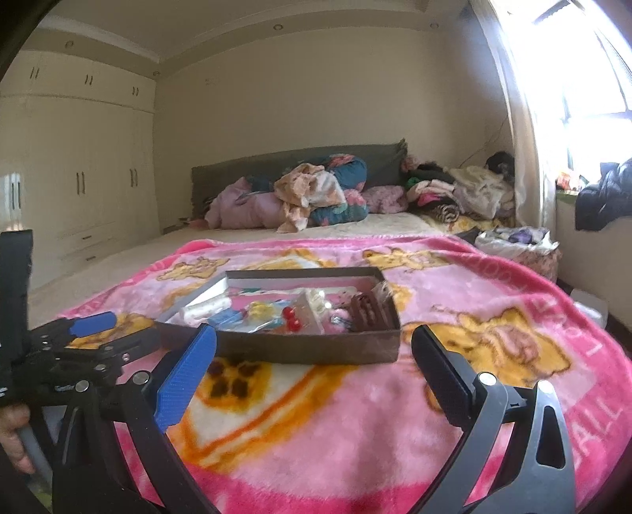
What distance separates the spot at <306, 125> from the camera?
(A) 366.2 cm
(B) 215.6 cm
B
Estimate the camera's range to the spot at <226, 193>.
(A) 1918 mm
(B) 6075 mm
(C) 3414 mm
A
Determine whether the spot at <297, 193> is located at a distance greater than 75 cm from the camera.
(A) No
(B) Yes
B
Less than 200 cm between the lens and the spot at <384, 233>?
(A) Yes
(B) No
A
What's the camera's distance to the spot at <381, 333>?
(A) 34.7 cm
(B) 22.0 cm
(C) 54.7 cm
B
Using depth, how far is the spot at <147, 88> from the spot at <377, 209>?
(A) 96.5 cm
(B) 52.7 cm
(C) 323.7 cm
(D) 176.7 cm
C
